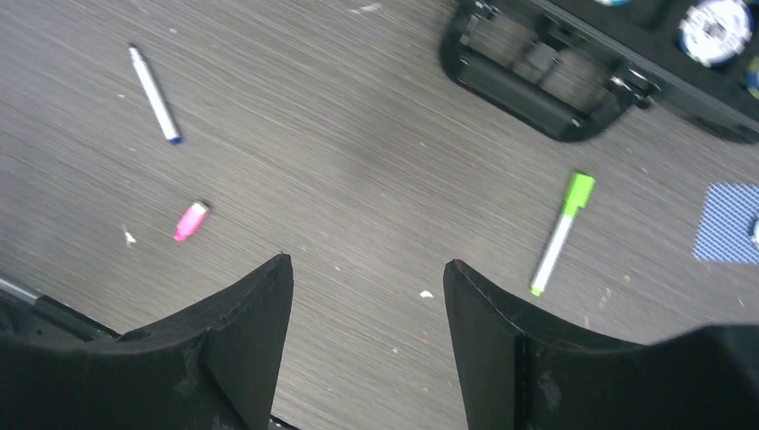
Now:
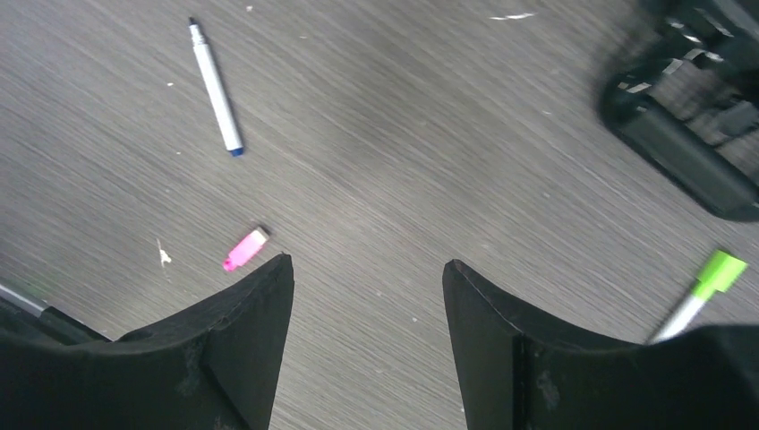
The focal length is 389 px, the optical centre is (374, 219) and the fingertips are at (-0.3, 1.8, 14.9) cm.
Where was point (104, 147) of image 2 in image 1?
[76, 152]
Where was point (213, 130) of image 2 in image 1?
[156, 127]
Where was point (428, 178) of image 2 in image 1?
[325, 143]
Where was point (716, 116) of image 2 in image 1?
[526, 57]
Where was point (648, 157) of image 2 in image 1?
[493, 101]
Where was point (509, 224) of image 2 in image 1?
[400, 174]
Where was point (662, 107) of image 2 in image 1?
[484, 56]
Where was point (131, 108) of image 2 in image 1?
[94, 119]
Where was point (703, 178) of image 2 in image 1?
[532, 109]
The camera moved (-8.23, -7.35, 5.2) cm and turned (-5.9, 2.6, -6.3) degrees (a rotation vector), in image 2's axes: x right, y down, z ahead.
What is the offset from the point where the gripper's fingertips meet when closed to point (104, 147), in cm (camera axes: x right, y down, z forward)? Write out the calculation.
In image 1: (76, 152)
Lens distortion: small
Without the rotation = (76, 152) rotated by (5.9, -2.6, 6.3) degrees = (50, 71)
Shift in y = 71 − 147 = -76 px
Pixels from centre = 71 − 219 = -148 px
Depth = (focal length × move down − pixels from centre × move ahead) / shift = (389 × (-7.35) − (-148) × 5.2) / (-76) = (-2859.15 − (-769.6)) / (-76) = -2089.55 / (-76) = 27.5 cm
Right of the camera ≈ -19.4 cm
Down from the camera ≈ -5.2 cm
Offset = (right, down, depth) − fingertips = (-19.4, -5.2, 27.5) − (-0.3, 1.8, 14.9) = (-19.1, -7.0, 12.6) cm
Would closing now pinch that exact spot? no
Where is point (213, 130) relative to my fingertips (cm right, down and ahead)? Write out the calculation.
In image 1: (156, 127)
Lens distortion: small
Without the rotation = (156, 127) rotated by (5.9, -2.6, 6.3) degrees = (139, 54)
Shift in y = 54 − 130 = -76 px
Pixels from centre = 54 − 219 = -165 px
Depth = (focal length × move down − pixels from centre × move ahead) / shift = (389 × (-7.35) − (-165) × 5.2) / (-76) = (-2859.15 − (-858)) / (-76) = -2001.15 / (-76) = 26.3 cm
Right of the camera = (x − centre x) × depth / focal length = (213 − 374) × 26.3 / 389 = -10.9 cm
Down from the camera = (y − centre y) × depth / focal length = (130 − 219) × 26.3 / 389 = -6.0 cm
Offset = (right, down, depth) − fingertips = (-10.9, -6.0, 26.3) − (-0.3, 1.8, 14.9) = (-10.6, -7.8, 11.4) cm
Would closing now pinch that exact spot? no
